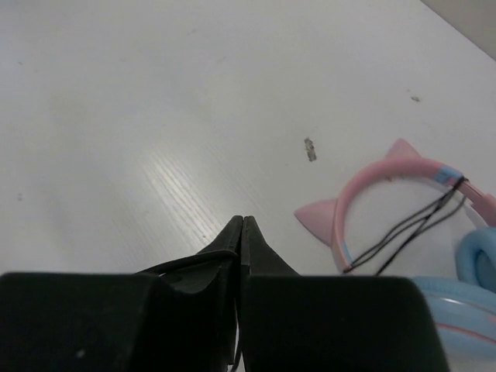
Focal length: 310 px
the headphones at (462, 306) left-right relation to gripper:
right
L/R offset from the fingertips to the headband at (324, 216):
right: 79mm
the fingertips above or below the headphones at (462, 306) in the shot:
above
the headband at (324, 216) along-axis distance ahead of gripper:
102mm
